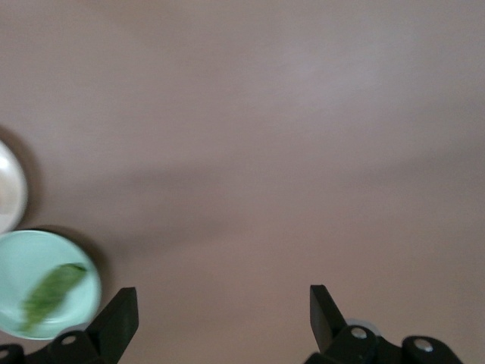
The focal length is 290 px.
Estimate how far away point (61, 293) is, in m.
0.503
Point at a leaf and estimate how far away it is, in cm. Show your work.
Pixel: (46, 297)
Opposite edges: (37, 285), (60, 304)
Apparent size = sqrt((60 - 37)^2 + (304 - 285)^2) = 30 px
Actual size ≈ 5.1 cm
Distance from the camera = focal length * actual size / apparent size = 290 * 5.1 / 30 = 49.3 cm
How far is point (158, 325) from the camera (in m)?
0.534
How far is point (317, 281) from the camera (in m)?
0.531
